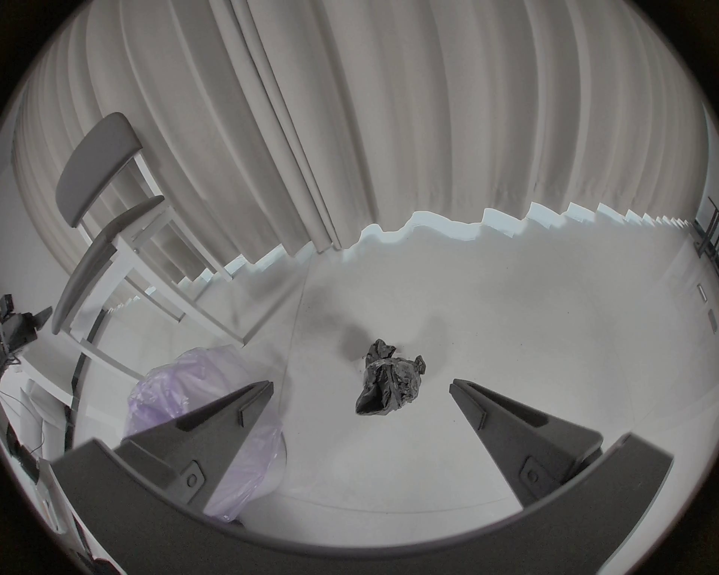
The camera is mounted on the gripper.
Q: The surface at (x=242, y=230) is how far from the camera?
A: 0.621 m
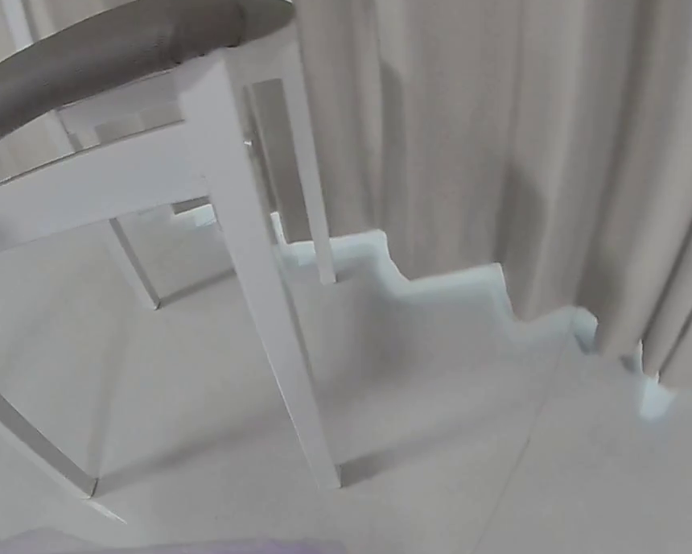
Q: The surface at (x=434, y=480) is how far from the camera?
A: 0.414 m
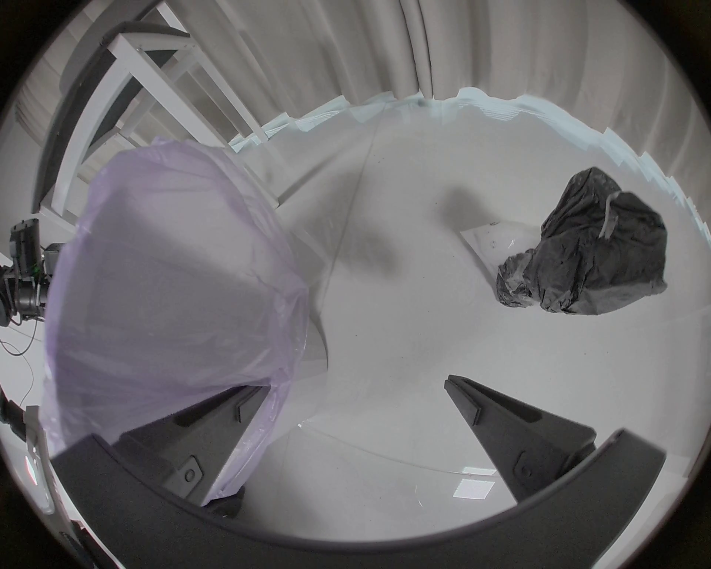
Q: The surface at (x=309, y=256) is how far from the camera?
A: 0.293 m
